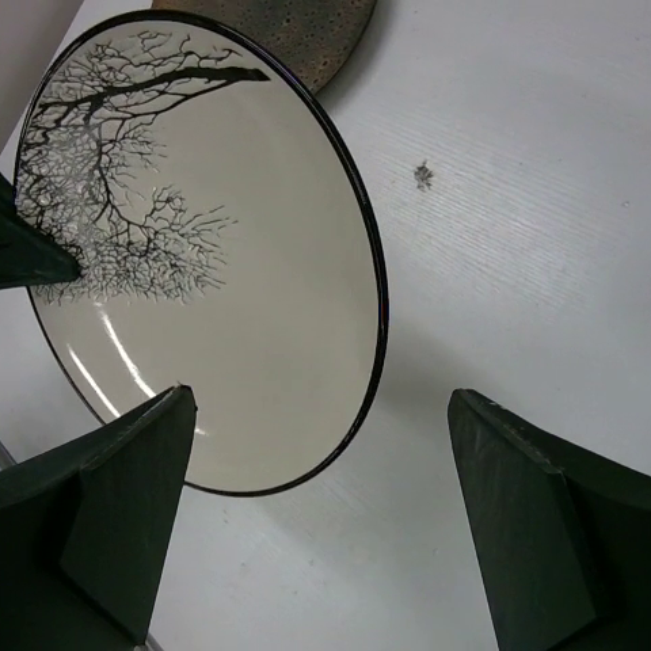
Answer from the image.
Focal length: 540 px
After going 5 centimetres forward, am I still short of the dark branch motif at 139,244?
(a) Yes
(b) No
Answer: a
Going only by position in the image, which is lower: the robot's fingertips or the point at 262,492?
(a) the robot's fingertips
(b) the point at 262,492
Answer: b
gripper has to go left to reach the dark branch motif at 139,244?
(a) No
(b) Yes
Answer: b
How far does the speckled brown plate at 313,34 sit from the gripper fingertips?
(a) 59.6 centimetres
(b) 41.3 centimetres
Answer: b
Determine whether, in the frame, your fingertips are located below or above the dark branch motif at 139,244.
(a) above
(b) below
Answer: b
